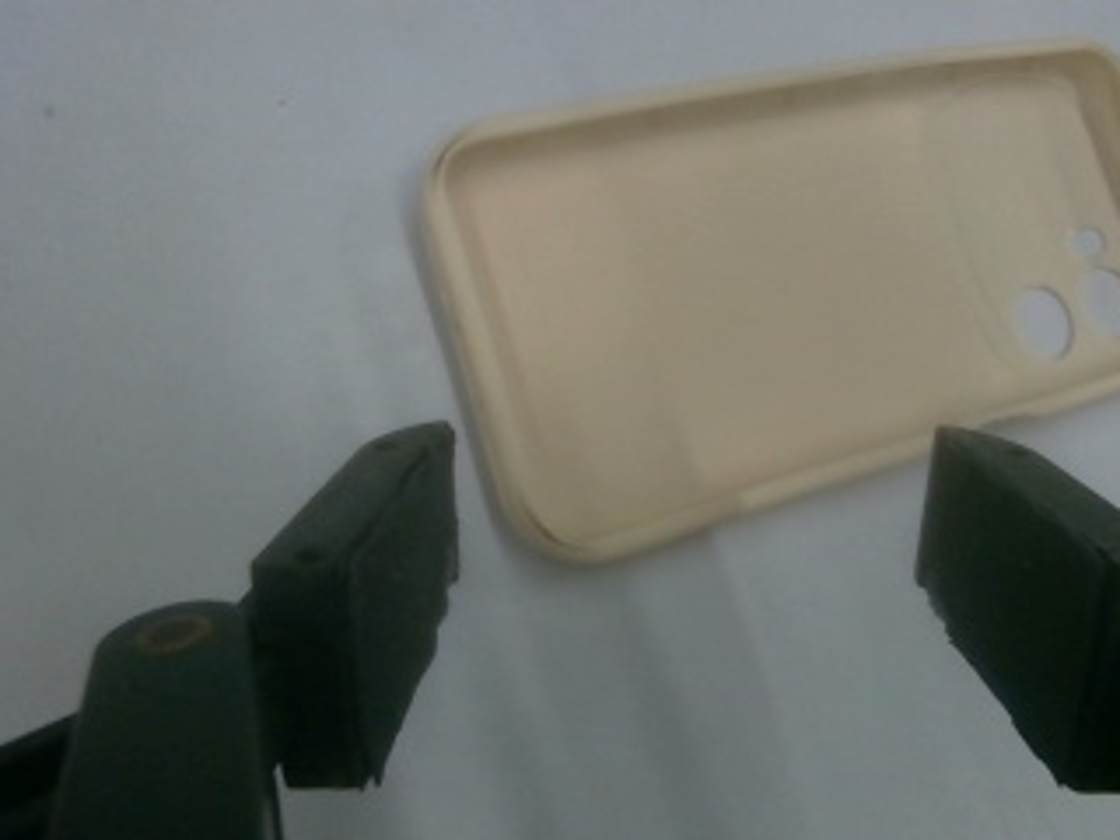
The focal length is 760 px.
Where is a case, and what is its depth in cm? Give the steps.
Position in the image: (778, 271)
Endpoints: (751, 83), (880, 468)
Size in pixels = √((880 − 751)² + (468 − 83)²) = 406 px
True size ≈ 8.6 cm
Depth = focal length × true size ÷ size in pixels = 760 × 8.6 ÷ 406 = 16.1 cm
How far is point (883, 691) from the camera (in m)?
0.15
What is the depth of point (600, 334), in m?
0.15
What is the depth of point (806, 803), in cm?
14.5
